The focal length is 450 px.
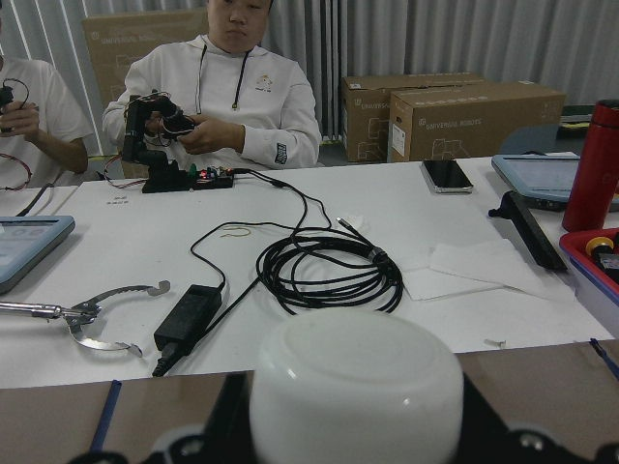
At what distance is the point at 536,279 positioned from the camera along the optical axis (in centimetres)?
66.9

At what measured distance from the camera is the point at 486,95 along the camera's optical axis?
8.332ft

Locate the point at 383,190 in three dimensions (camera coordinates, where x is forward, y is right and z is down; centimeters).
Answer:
(94.8, 15.2, -8.7)

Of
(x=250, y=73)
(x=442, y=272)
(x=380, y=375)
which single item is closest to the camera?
(x=380, y=375)

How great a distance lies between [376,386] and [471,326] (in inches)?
20.75

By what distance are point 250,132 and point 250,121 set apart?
75mm

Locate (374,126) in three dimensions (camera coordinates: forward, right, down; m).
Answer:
(2.864, 0.402, -0.675)

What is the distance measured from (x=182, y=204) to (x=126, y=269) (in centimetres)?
23.0

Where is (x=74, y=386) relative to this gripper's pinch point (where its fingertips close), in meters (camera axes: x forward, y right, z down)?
(0.275, -0.241, 0.092)

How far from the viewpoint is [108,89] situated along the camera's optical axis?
2549 mm

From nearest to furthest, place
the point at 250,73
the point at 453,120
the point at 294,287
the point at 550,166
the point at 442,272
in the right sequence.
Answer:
1. the point at 294,287
2. the point at 442,272
3. the point at 550,166
4. the point at 250,73
5. the point at 453,120

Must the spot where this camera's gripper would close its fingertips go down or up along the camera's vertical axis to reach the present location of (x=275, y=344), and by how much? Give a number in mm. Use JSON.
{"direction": "up", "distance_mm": 25}

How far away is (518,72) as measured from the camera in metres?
3.159

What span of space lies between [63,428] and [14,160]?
3.442ft

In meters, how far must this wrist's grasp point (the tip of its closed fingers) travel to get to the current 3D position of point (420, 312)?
0.484

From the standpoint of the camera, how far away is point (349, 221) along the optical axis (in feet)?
2.766

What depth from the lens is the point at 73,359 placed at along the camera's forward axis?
567 millimetres

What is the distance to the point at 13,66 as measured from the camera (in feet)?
4.003

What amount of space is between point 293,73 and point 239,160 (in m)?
0.333

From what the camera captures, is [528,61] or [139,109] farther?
[528,61]

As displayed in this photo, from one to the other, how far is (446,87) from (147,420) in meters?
2.734

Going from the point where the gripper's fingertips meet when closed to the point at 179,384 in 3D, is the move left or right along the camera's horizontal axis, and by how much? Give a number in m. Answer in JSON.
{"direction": "left", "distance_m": 0.139}

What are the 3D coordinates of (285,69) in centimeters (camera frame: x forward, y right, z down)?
(133.8, -7.7, -48.5)

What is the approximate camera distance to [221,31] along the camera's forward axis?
1222mm

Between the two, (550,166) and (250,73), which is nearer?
(550,166)

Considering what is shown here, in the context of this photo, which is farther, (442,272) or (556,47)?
(556,47)

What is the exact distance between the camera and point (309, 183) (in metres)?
0.997
